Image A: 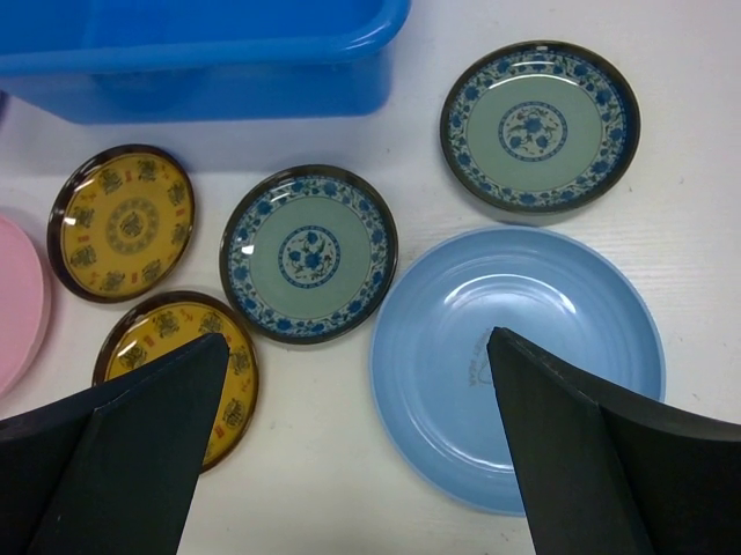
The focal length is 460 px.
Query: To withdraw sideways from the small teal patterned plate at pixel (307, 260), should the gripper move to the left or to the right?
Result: right
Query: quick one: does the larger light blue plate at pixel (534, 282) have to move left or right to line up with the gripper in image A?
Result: left
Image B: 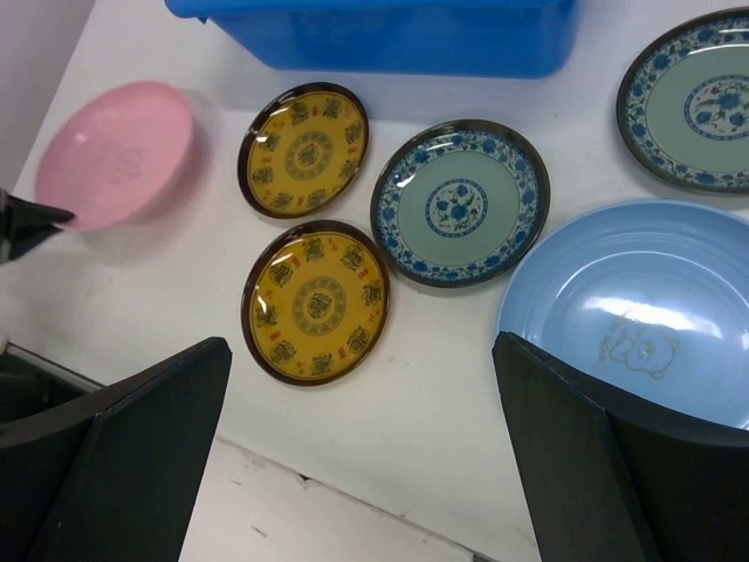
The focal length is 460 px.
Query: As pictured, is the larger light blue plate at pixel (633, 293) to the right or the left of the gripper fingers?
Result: right
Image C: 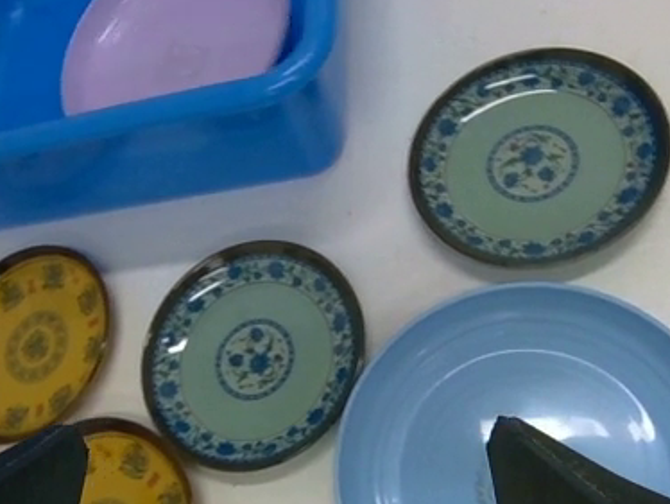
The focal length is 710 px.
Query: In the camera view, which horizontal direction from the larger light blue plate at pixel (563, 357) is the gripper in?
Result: left
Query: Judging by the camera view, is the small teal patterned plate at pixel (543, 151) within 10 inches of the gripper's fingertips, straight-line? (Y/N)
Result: N
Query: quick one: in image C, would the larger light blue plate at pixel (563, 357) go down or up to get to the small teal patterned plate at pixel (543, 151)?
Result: up
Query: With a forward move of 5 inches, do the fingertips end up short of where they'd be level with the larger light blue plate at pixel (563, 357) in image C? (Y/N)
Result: Y
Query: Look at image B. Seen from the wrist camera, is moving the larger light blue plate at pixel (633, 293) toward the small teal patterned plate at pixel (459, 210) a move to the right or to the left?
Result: left
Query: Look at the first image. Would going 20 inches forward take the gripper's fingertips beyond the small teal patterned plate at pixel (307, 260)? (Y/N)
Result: Y
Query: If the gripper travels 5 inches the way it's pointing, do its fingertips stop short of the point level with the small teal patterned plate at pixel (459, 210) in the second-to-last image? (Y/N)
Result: Y
